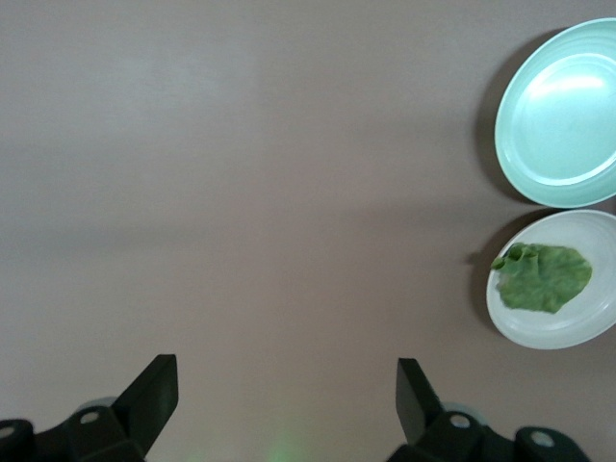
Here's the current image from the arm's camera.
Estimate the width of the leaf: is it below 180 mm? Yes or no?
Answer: Yes.
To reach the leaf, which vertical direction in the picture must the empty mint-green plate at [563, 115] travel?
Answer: Down.
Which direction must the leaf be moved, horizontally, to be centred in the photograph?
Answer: Left.
